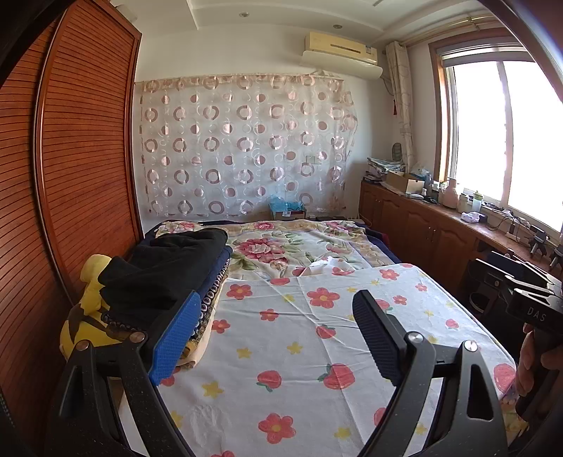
Which one is more in the foreground, the spot at <242, 346> or the spot at <277, 230>?
(A) the spot at <242, 346> (B) the spot at <277, 230>
Answer: (A) the spot at <242, 346>
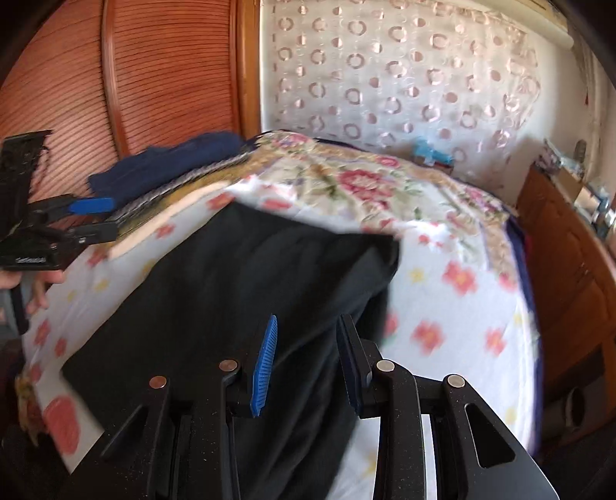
Which one is more in the foreground, the spot at <478, 153> or the spot at <305, 130>?
(A) the spot at <478, 153> (B) the spot at <305, 130>
Answer: (A) the spot at <478, 153>
